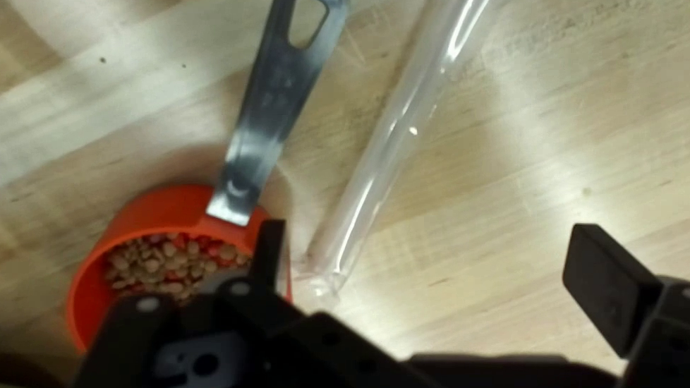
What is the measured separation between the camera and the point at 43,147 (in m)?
0.176

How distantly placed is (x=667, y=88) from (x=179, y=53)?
0.561ft

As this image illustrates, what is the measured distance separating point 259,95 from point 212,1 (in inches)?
1.37

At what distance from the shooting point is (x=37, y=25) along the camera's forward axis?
0.158 meters

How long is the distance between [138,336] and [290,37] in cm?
10.6

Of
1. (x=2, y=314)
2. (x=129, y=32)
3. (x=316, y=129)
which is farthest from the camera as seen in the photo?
(x=2, y=314)

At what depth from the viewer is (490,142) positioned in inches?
7.53

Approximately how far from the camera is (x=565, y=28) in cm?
17.5

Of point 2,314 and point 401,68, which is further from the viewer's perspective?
point 2,314

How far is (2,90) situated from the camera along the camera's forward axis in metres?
0.166

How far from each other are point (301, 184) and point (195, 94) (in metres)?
0.049

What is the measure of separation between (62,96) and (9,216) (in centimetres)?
5.3

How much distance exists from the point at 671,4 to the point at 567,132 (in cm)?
5.2

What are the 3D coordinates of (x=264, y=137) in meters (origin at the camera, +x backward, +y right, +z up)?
(-0.160, -0.025, 0.017)

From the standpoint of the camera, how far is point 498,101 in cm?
18.4

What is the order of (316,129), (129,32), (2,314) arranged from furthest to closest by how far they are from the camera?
(2,314) > (316,129) > (129,32)

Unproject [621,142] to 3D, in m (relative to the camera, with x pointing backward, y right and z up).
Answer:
(-0.196, 0.104, 0.019)

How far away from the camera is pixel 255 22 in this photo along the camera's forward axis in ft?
0.539

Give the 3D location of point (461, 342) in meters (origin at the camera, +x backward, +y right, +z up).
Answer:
(-0.236, 0.053, -0.067)

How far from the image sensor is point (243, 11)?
0.533ft

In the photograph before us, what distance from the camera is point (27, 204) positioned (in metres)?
0.185

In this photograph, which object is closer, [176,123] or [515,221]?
[176,123]
